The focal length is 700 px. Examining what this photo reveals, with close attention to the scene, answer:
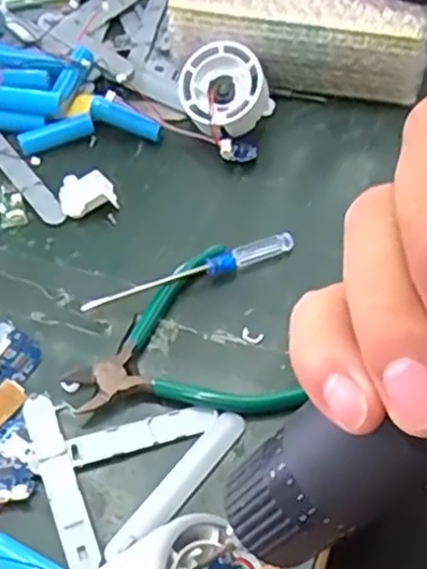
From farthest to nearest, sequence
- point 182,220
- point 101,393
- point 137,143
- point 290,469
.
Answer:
point 137,143, point 182,220, point 101,393, point 290,469

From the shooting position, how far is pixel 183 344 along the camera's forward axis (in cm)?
38.4

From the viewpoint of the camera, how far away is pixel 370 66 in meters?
0.466

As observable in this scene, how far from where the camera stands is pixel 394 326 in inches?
5.58

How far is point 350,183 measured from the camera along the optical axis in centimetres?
43.9

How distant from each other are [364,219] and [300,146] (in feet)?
1.048

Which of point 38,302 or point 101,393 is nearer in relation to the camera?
point 101,393

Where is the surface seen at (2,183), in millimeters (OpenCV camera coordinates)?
(-133, -63, 453)

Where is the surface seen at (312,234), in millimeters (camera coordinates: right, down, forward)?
(60, -30, 428)

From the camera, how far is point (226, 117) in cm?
45.9

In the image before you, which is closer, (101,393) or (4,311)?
(101,393)

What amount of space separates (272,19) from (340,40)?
1.78 inches

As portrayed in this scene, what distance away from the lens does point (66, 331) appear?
0.387 meters

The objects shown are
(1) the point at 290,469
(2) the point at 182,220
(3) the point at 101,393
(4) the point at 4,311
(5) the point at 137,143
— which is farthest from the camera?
(5) the point at 137,143

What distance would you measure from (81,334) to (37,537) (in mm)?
113

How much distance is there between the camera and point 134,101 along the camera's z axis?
0.496 meters

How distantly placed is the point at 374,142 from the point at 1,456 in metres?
0.298

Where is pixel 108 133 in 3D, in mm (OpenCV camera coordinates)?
(-70, -99, 480)

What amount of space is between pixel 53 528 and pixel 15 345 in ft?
0.340

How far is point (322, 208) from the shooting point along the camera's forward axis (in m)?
0.435

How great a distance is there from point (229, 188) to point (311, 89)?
0.327 ft

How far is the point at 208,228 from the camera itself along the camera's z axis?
43.2 centimetres

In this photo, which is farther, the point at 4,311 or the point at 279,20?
the point at 279,20
